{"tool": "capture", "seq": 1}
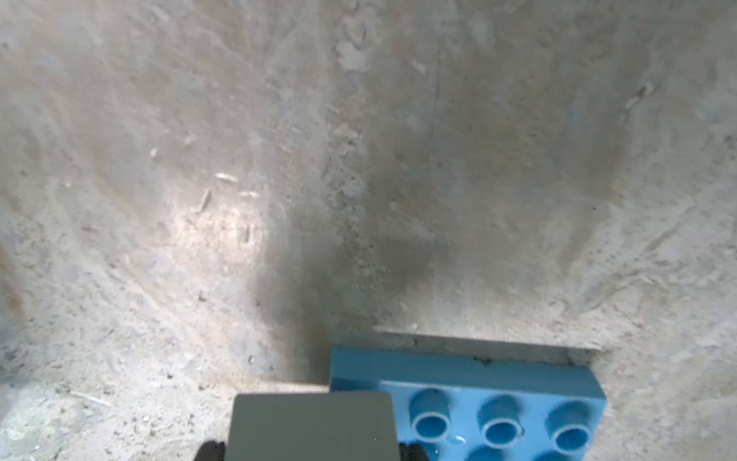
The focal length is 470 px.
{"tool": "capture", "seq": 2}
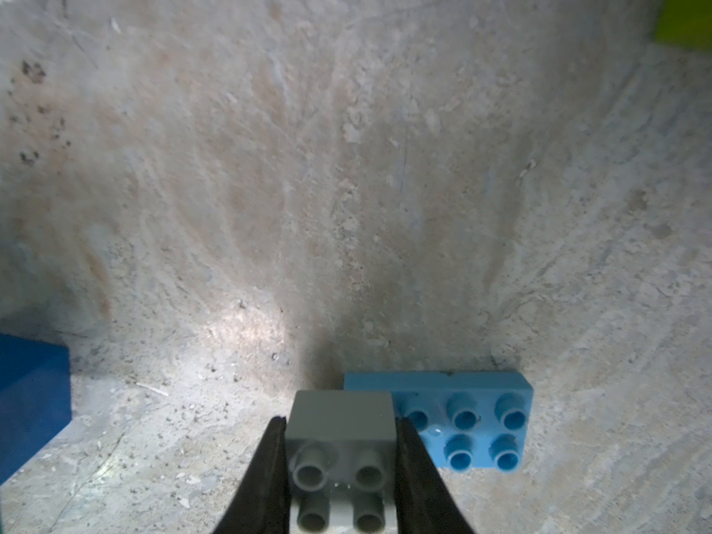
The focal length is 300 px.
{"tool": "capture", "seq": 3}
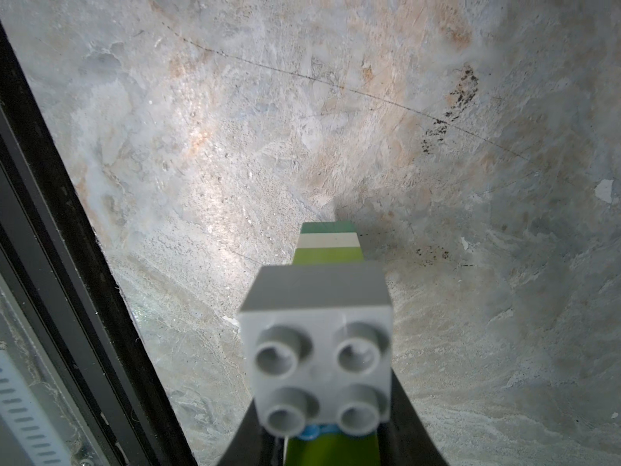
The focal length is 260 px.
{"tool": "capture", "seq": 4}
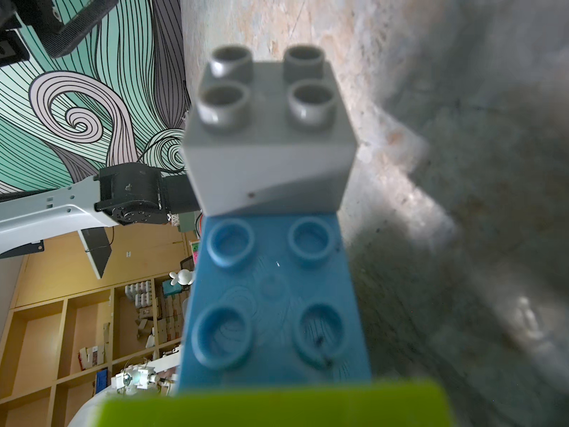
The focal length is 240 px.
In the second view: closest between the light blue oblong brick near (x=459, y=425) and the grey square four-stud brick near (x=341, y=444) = The grey square four-stud brick
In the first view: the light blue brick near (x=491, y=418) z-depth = 114 mm
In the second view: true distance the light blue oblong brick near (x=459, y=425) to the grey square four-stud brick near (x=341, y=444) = 45 mm
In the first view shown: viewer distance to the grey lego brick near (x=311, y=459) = 87 mm
